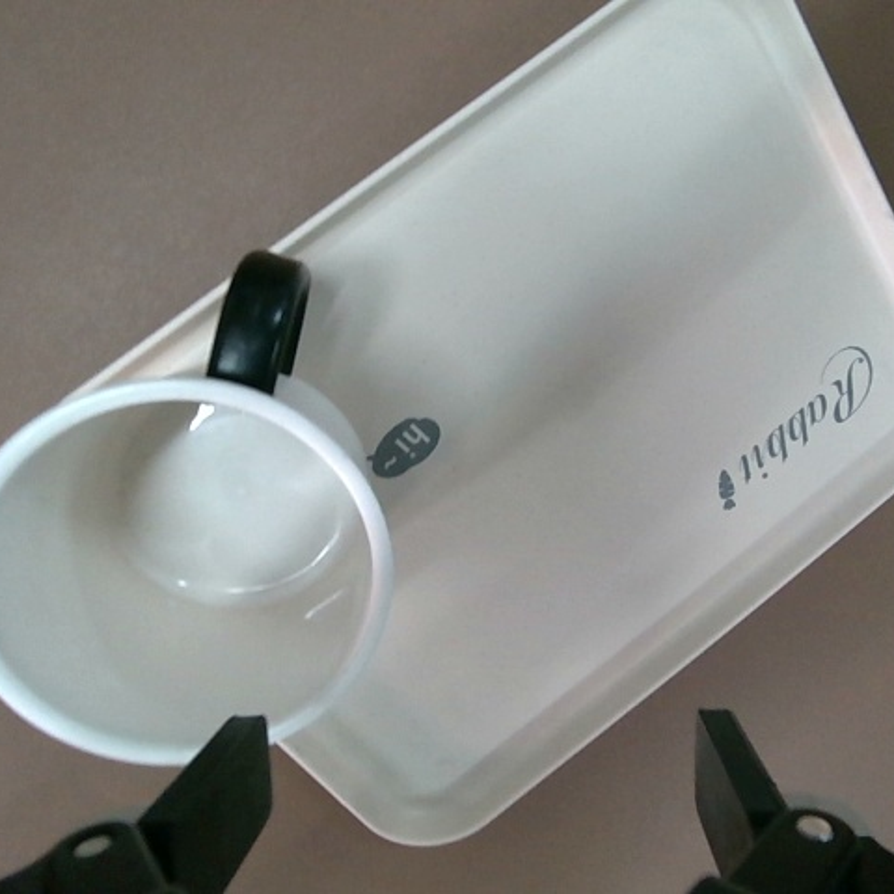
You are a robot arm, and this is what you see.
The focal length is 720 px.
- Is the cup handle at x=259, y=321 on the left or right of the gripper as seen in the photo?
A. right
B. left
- B
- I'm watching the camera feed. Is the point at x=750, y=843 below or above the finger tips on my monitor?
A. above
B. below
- B
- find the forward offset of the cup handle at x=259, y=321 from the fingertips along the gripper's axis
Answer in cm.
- 1.6cm.
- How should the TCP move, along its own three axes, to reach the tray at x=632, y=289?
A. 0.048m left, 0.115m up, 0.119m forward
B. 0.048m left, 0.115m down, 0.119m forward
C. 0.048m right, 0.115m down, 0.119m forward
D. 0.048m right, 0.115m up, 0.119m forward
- D
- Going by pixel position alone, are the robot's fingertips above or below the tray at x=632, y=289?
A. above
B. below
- B
